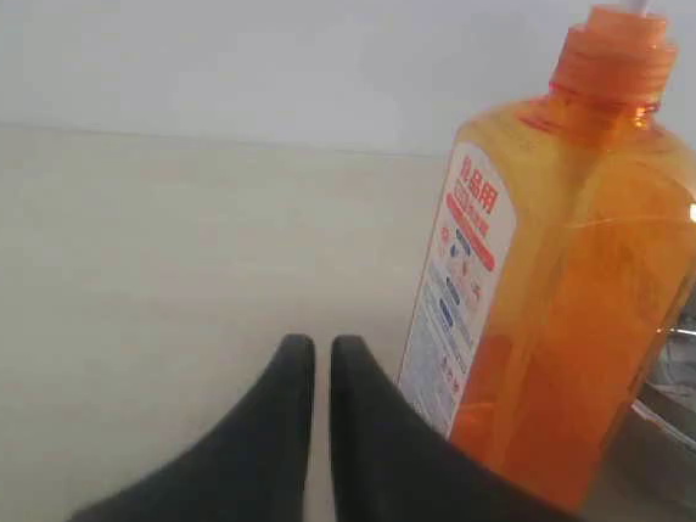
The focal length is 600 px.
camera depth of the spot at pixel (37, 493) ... 0.30 m.
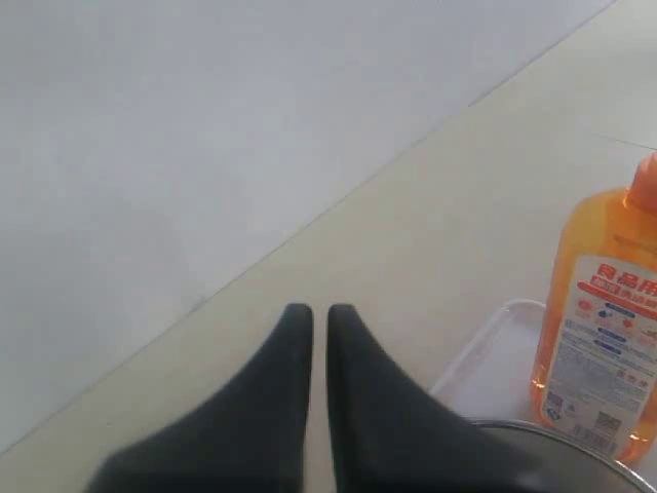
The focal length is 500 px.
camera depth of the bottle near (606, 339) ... 0.31 m.
